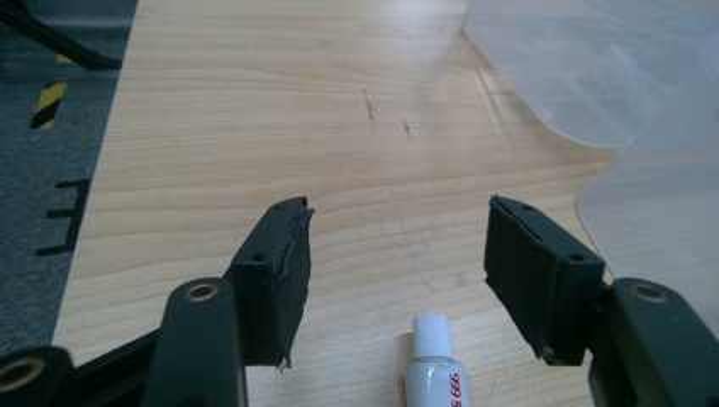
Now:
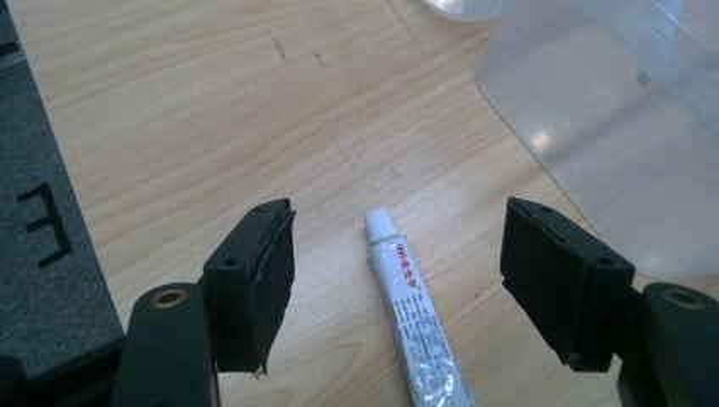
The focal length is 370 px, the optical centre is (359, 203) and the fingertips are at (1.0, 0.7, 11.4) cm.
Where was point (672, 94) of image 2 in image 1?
out of view
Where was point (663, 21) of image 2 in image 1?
out of view
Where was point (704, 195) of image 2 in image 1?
out of view
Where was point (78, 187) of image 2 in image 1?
[102, 167]
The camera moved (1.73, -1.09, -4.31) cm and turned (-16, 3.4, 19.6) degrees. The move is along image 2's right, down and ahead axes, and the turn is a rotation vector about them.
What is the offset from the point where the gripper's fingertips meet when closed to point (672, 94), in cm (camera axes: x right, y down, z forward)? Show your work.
Match in image 1: out of view, so can't triangulate
Estimated depth ~ 14.1 cm
Right of the camera ~ 12.1 cm
Down from the camera ~ -4.2 cm
Offset = (right, down, depth) - fingertips = (12.1, -4.2, 14.1) - (1.0, 0.7, 11.4) = (11.1, -4.9, 2.7) cm
Between the fingers? no
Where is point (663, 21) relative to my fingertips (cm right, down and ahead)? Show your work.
Match in image 1: out of view, so can't triangulate
Estimated depth ~ 13.3 cm
Right of the camera ~ 11.1 cm
Down from the camera ~ -6.6 cm
Offset = (right, down, depth) - fingertips = (11.1, -6.6, 13.3) - (1.0, 0.7, 11.4) = (10.1, -7.3, 1.9) cm
Between the fingers? no
